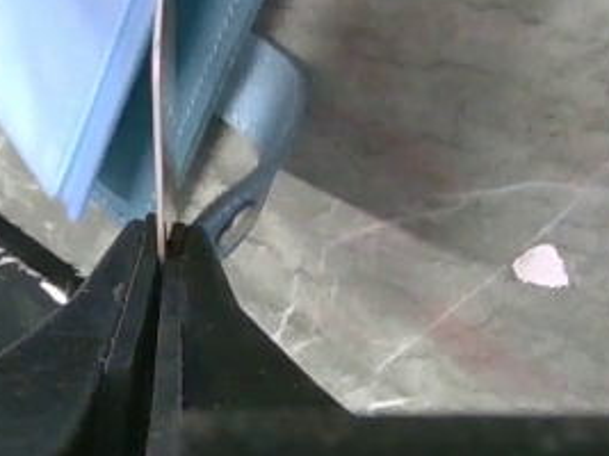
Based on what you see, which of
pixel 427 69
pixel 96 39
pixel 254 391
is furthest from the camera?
pixel 96 39

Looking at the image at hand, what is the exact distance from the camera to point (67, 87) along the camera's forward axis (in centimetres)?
20.8

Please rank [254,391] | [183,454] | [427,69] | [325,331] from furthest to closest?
[325,331], [427,69], [254,391], [183,454]

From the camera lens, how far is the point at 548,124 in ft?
0.551

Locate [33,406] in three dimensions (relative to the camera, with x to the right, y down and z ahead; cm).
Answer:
(-2.2, 1.4, 7.8)

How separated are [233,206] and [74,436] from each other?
139mm

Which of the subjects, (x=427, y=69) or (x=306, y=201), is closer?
(x=427, y=69)

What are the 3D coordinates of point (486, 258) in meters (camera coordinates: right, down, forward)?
(0.033, 0.005, 0.186)

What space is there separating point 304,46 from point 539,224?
0.176 ft

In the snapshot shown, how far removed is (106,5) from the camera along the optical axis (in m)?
0.192

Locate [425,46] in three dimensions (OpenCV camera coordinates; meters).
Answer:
(0.021, -0.032, 0.174)

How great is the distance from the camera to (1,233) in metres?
0.274

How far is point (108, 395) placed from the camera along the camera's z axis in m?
0.082

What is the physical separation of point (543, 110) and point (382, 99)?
30 mm

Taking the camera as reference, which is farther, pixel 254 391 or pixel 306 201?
pixel 306 201

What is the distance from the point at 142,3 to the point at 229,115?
1.19 inches

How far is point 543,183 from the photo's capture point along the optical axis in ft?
0.569

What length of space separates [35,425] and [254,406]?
17mm

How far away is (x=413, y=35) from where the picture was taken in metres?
0.174

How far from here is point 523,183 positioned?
0.576 ft

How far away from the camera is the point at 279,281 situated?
0.219 metres

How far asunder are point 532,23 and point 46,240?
15.0cm

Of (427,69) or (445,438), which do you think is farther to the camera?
(427,69)
